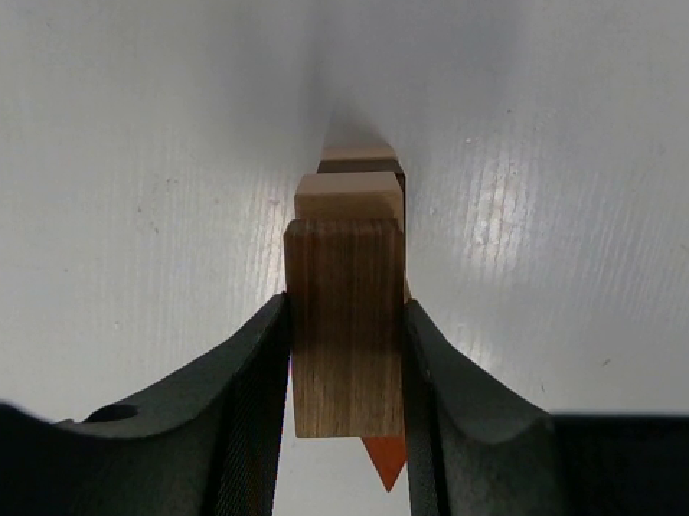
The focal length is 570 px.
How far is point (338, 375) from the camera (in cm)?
15.0
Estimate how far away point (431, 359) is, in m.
0.10
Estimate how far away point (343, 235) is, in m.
0.14
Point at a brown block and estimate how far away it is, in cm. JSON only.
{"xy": [343, 263], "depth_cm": 14.2}
